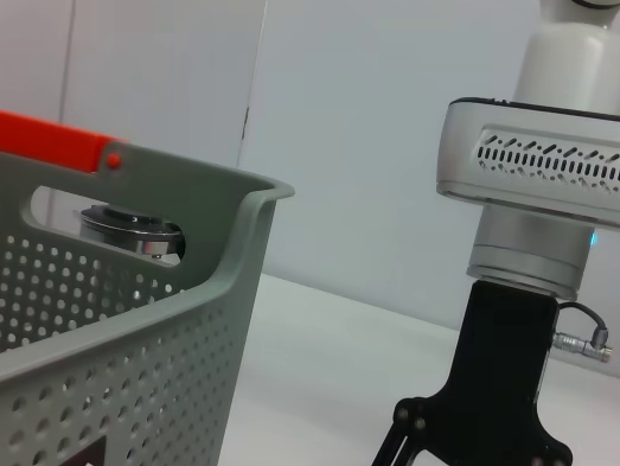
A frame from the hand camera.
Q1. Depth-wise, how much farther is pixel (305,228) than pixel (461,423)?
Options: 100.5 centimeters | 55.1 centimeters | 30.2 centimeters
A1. 55.1 centimeters

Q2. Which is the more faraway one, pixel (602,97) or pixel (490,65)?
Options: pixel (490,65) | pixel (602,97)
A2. pixel (490,65)

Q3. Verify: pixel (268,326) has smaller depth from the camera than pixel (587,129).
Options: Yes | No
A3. No

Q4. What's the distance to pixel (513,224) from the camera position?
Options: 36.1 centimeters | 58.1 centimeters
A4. 36.1 centimeters

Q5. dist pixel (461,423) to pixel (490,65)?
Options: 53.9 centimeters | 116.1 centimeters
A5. 53.9 centimeters

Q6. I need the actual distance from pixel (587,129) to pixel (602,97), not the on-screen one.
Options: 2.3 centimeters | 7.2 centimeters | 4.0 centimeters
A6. 4.0 centimeters

